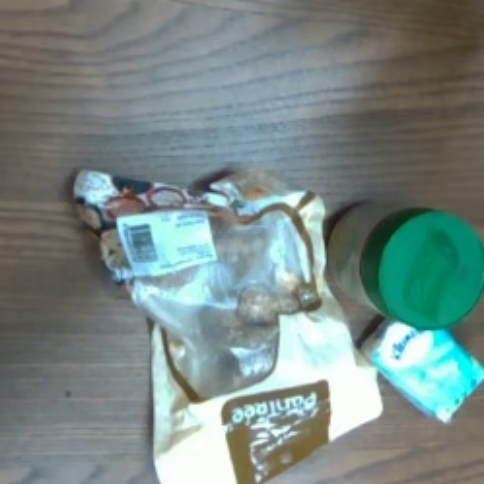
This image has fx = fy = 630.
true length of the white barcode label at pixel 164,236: 48 mm
